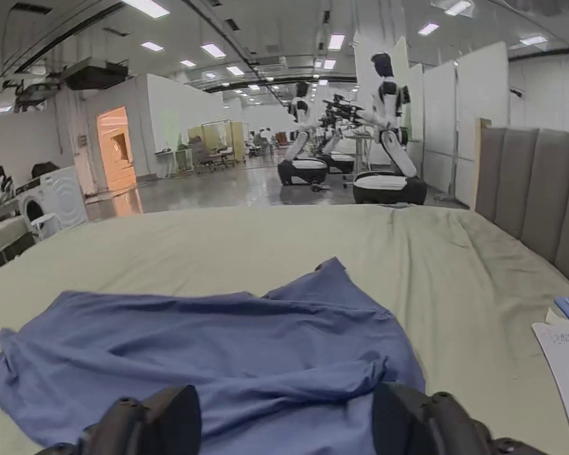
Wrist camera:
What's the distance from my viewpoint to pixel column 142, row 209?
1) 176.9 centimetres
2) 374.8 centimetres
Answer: 2
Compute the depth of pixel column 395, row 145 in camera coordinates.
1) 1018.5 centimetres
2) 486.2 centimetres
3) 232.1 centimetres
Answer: 3
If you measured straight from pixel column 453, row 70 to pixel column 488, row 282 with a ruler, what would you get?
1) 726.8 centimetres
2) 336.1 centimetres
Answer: 2
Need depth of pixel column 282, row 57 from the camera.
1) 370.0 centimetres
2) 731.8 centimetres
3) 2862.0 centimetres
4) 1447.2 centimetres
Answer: 2
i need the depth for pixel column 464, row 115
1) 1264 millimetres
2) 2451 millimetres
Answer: 2
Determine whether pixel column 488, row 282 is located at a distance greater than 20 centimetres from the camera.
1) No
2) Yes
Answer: 2
